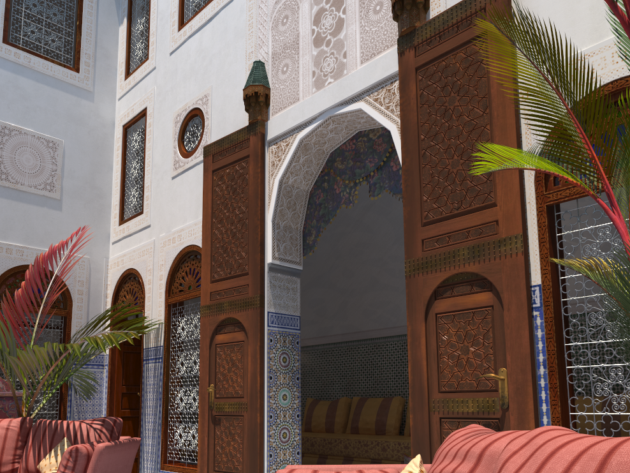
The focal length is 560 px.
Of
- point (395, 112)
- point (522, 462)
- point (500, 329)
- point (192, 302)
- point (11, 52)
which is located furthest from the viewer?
point (192, 302)

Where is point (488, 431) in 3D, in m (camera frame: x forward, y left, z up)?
(1.36, -0.44, -0.49)

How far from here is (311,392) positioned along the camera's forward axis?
6174 millimetres

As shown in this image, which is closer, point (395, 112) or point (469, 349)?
point (469, 349)

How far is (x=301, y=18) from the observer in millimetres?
3688

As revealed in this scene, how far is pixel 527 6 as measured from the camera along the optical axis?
8.34ft

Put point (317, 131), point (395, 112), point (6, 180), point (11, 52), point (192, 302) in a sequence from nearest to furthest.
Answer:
point (395, 112), point (317, 131), point (6, 180), point (11, 52), point (192, 302)

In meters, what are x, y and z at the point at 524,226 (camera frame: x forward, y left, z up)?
(2.26, -0.84, 0.04)

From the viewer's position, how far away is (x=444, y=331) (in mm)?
2409

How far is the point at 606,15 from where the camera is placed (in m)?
2.28

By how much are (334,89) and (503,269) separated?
1557 mm

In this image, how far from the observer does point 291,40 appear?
12.2 ft

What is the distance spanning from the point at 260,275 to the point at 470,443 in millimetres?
2294

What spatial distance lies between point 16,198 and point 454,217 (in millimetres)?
3826

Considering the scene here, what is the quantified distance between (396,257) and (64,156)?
3245 millimetres

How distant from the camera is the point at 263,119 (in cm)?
372

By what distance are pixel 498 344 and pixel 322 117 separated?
1741 millimetres

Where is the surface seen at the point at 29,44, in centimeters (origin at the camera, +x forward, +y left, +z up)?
(752, 362, 239)

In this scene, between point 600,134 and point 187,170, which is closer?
point 600,134

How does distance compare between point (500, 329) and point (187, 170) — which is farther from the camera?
point (187, 170)

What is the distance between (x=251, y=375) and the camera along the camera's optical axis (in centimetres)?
327

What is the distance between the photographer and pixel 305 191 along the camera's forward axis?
3696mm

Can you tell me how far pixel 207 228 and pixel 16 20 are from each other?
4.95 meters
